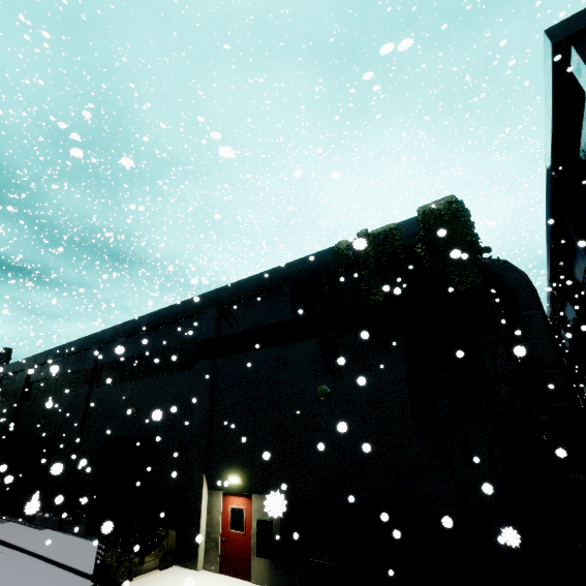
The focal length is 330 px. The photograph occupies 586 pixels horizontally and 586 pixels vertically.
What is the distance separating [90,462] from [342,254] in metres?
17.7

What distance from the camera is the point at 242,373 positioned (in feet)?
45.6

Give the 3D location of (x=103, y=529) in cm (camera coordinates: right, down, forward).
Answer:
(-302, 376, 532)

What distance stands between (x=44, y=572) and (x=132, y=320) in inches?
450

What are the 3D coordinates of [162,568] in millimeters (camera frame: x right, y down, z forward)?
(-4692, 9845, 12097)

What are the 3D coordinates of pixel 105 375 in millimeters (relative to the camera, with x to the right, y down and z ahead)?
(-11614, 5092, 20276)

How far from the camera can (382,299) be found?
1093 centimetres

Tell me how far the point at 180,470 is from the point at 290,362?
694 cm

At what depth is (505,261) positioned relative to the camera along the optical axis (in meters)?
10.7

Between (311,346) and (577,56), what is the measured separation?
40.9 feet

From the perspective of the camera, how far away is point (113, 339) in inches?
808

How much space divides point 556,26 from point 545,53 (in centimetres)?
83

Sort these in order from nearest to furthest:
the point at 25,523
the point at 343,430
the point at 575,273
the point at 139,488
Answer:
the point at 343,430 < the point at 139,488 < the point at 25,523 < the point at 575,273

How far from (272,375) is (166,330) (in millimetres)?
7920

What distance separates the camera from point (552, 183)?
53.1 ft

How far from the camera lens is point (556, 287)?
2832 centimetres

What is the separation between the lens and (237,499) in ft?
40.1

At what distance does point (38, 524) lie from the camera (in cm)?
1908

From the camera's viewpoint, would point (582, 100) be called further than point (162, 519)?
No

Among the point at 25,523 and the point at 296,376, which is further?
the point at 25,523

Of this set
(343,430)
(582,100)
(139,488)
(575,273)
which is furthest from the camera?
(575,273)

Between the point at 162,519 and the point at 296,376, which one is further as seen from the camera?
the point at 162,519

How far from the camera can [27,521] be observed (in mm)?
20289
